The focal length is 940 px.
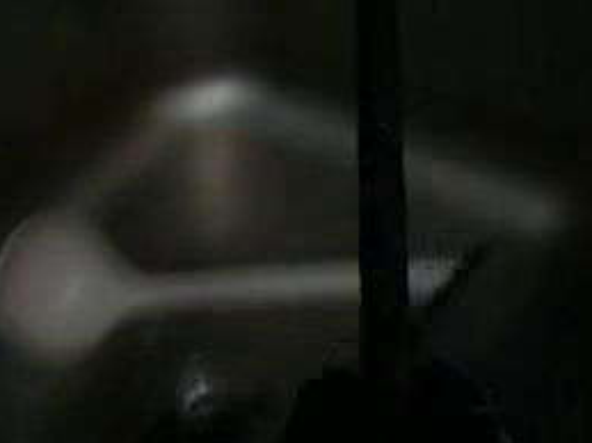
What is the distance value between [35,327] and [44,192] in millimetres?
88

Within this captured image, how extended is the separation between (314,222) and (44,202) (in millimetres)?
153

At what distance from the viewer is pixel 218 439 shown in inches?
17.33

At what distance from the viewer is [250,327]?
1.585ft

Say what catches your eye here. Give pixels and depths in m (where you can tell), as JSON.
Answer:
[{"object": "white spoon", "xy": [81, 284], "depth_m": 0.475}, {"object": "thin dark stick", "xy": [373, 65]}]

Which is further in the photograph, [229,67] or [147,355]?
[229,67]

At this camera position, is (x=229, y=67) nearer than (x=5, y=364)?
No

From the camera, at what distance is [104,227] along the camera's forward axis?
1.702ft

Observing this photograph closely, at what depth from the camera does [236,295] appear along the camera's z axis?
495mm

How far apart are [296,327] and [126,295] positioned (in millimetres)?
92

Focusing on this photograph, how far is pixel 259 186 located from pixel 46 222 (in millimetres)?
131

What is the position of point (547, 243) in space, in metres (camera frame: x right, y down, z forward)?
(0.140, 0.012, 0.510)

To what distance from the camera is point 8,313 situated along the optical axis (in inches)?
18.15

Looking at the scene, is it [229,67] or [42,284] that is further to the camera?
[229,67]

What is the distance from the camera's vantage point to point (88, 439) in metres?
0.444

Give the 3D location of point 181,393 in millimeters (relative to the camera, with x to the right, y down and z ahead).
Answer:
(-57, 87, 459)

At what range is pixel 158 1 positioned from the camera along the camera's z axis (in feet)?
1.731

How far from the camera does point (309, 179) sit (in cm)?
54.9
